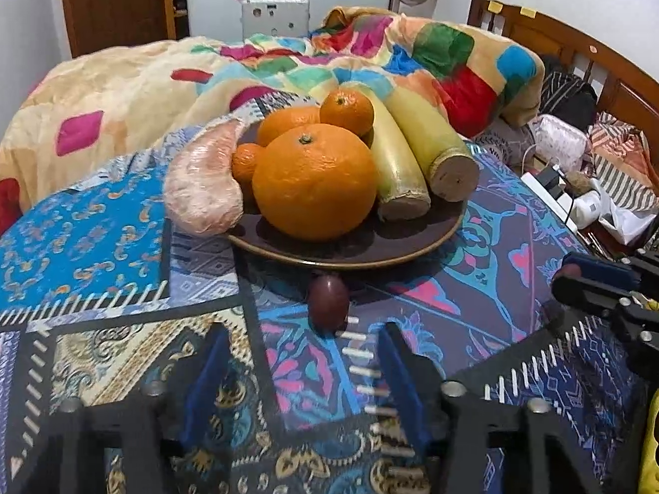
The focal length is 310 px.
- From where this photo was taken, how far away is the large orange located at 316,175? Answer in cm.
- ~13.7 centimetres
- Before I do anything, I need to know how wide the large orange located at 316,175 is. Answer in cm.
- ~6.2 centimetres
- Looking at the small dark red fruit located at 327,299, how wide is it? Answer in cm.
- ~1.9 centimetres
- distance camera the small orange located at 346,107
Answer in cm.
- ~16.4 centimetres
